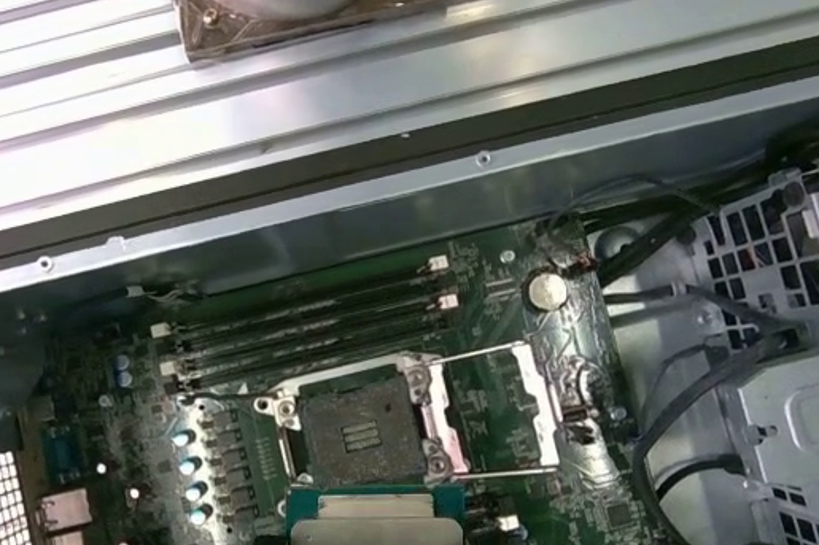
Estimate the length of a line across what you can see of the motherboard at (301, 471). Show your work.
True size: about 30.1 cm
Endpoints: (44, 514), (632, 416)
Size in pixels = sqrt((632 - 44)^2 + (514 - 416)^2) = 596 px
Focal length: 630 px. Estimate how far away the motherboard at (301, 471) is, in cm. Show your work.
Distance = focal length * true size / size in pixels = 630 * 30.1 / 596 = 31.8 cm
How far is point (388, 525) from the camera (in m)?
0.156
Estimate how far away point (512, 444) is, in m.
0.331
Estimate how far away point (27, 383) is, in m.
0.285
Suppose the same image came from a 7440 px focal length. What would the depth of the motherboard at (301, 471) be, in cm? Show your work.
Distance = focal length * true size / size in pixels = 7440 * 30.1 / 596 = 375.7 cm
